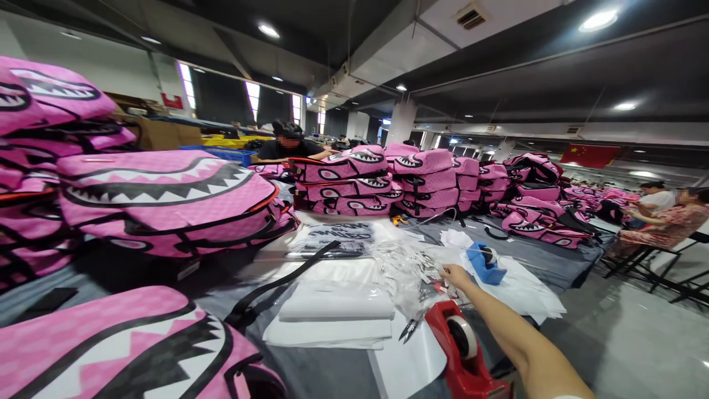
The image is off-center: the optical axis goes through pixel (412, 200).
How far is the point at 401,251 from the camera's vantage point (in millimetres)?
668

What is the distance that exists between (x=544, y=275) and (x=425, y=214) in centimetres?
72.1

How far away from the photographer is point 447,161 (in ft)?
3.571

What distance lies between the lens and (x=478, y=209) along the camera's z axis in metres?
1.631

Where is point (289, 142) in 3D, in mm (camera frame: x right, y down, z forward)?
(-999, -626, 1408)

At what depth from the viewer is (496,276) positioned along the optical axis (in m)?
0.653

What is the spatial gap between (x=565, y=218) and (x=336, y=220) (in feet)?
5.983

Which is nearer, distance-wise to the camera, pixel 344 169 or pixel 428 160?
pixel 344 169

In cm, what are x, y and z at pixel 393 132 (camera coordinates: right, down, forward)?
(-76.3, -358.9, 693.5)

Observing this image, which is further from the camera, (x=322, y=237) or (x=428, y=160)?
(x=428, y=160)

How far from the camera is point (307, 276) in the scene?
1.760 feet

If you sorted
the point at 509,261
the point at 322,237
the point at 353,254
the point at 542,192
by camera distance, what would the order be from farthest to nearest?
the point at 542,192 → the point at 509,261 → the point at 322,237 → the point at 353,254

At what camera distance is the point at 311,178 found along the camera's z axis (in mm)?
816

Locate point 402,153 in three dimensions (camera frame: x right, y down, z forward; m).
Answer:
(-0.073, -0.470, 1.296)

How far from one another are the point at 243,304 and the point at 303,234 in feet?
1.276

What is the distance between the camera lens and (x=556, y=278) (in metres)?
0.794

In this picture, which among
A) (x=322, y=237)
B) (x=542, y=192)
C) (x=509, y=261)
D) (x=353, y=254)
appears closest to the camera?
(x=353, y=254)

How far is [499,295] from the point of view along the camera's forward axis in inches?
23.88

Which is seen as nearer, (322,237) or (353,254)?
(353,254)

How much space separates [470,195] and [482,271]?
2.824 ft

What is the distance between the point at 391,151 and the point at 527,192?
51.79 inches

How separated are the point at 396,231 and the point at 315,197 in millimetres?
456

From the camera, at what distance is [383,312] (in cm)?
45.8
